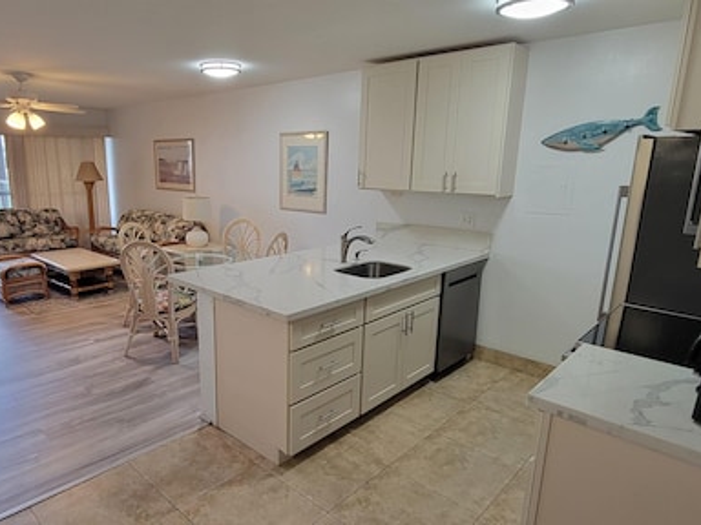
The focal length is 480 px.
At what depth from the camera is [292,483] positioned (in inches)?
89.9

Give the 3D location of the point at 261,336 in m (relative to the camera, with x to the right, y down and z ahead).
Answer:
(-0.45, 0.37, 2.35)

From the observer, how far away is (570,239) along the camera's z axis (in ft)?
11.2

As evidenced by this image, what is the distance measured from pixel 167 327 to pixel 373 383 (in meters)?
1.85

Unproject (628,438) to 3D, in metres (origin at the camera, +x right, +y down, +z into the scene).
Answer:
(0.70, 0.45, 1.36)

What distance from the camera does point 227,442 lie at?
8.45 ft

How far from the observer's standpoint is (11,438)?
2.44m

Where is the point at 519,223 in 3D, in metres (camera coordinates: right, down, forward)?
(1.16, -0.28, 3.60)

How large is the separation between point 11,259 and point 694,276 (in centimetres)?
612

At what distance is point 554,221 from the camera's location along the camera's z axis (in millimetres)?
3465

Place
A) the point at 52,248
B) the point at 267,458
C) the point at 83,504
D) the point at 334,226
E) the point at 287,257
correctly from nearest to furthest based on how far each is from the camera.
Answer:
the point at 83,504 → the point at 267,458 → the point at 287,257 → the point at 334,226 → the point at 52,248

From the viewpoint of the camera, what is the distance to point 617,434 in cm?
137

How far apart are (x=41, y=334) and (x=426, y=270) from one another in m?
3.32

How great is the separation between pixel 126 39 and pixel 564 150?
2.92m

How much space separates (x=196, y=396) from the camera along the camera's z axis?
10.0 ft

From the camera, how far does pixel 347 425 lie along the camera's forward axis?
9.25 feet

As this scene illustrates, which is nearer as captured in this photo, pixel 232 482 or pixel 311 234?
pixel 232 482

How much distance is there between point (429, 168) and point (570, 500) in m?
2.48

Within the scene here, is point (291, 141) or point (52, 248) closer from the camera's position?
point (291, 141)

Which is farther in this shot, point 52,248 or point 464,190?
point 52,248

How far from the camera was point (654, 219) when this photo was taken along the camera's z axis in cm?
223

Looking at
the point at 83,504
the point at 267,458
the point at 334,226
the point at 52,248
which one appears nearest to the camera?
the point at 83,504

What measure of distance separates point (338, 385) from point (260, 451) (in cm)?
53
